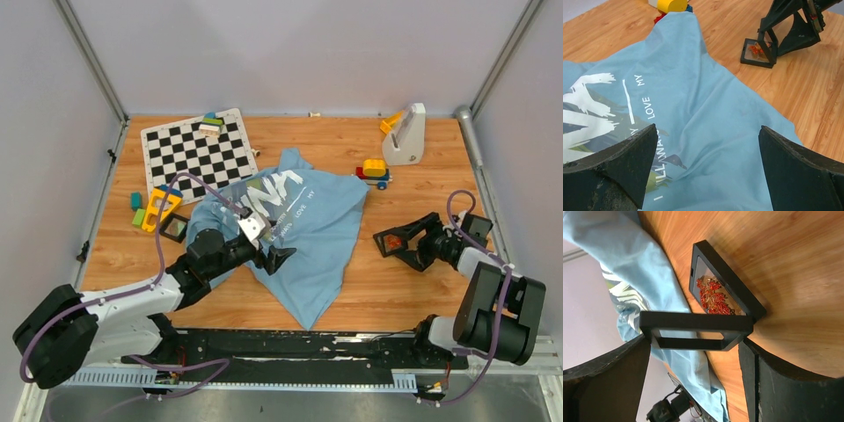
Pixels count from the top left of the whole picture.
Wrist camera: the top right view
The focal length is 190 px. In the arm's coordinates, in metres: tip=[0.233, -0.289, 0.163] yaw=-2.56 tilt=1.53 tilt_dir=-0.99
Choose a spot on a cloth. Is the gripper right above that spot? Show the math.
Cloth: at (696, 92)
Spot straight below the gripper: (710, 179)
Gap right in the image ≈ -0.025 m
Gap up in the image ≈ 0.147 m
Image right, in the arm's axes = (cos(yaw), sin(yaw)) = (cos(-2.56), sin(-2.56)) = (-0.836, -0.549)
Image up, in the arm's axes = (-sin(yaw), cos(yaw)) = (0.549, -0.836)
Move = gap right · image right + gap up · image up = -0.025 · (-0.836, -0.549) + 0.147 · (0.549, -0.836) = (0.102, -0.109) m
New position = tip + move = (0.233, -0.289) + (0.102, -0.109) = (0.335, -0.398) m
Distance to move = √(0.102² + (-0.109)²) = 0.149 m
Lined up (within 0.02 m)? 0.149 ≥ 0.02, so no
